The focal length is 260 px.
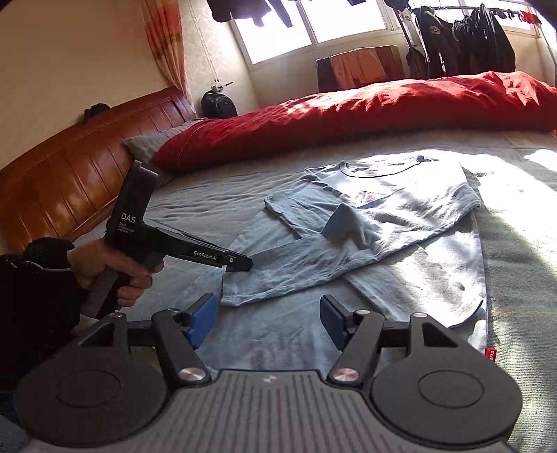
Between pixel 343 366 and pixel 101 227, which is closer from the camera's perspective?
pixel 343 366

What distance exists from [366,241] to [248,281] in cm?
15.8

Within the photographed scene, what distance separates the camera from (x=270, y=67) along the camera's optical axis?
230.4 centimetres

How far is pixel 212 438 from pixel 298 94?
2.77 meters

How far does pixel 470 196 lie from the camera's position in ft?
0.91

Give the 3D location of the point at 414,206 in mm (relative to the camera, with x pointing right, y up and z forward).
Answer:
(206, 47, 326)

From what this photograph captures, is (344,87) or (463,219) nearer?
(463,219)

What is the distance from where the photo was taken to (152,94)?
1427 mm

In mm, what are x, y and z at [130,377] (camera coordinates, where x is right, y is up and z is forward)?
(-34, -34, 51)

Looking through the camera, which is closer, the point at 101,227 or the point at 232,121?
the point at 101,227

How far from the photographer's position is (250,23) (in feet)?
6.80

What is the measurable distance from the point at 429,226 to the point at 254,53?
2.85 metres

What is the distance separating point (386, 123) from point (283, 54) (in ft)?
7.08

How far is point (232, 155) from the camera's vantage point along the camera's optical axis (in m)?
0.99

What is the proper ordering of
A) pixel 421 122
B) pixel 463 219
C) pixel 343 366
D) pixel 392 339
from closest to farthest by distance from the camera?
pixel 343 366, pixel 392 339, pixel 463 219, pixel 421 122

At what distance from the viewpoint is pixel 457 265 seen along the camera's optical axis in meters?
0.22

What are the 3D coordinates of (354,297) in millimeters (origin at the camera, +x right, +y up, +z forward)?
(87, -58, 250)

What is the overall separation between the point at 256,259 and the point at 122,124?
1422 millimetres

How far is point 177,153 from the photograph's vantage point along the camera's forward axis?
1.18 metres

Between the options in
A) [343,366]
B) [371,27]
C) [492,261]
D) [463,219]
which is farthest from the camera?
[371,27]

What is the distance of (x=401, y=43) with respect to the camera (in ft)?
5.19

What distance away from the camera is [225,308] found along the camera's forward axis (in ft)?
1.00

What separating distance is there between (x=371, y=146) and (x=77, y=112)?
58.34 inches
